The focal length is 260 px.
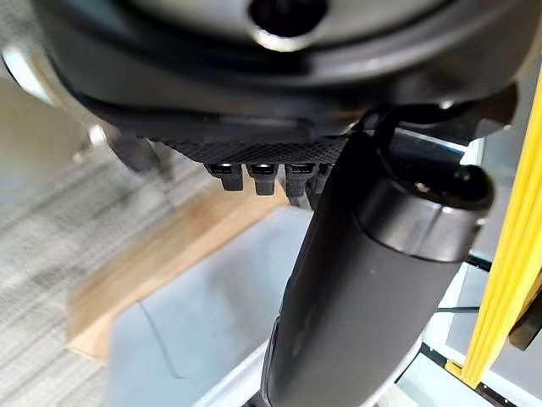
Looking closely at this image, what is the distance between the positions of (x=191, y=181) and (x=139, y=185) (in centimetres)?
11.9

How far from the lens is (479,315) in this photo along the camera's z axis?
1.976 ft

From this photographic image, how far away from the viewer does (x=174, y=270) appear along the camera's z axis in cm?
50.0

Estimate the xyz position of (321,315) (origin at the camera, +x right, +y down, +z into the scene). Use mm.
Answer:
(11, 31, 78)

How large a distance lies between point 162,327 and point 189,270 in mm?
126

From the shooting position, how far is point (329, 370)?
8.4 cm

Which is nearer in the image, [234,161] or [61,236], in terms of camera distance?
[234,161]

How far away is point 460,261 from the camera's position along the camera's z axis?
64mm

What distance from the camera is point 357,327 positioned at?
0.074m

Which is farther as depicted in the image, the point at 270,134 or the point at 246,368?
the point at 246,368

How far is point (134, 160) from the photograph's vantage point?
576mm

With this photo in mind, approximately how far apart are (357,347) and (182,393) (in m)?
0.308

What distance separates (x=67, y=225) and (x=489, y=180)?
0.725 metres

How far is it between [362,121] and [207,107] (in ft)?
0.113

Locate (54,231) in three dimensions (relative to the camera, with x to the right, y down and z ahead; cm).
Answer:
(-49.7, 3.9, 55.2)

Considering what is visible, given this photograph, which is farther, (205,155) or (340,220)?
(205,155)

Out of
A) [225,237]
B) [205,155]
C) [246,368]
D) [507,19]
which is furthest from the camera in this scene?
[225,237]

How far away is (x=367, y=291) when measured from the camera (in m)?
0.069

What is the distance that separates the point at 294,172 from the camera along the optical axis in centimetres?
14.7

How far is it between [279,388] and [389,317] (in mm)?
56

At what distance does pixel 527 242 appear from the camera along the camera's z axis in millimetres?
381

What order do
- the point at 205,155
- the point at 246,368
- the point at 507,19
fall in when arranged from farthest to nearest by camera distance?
the point at 246,368, the point at 205,155, the point at 507,19

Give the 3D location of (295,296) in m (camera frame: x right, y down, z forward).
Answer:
(0.004, 0.028, 0.087)
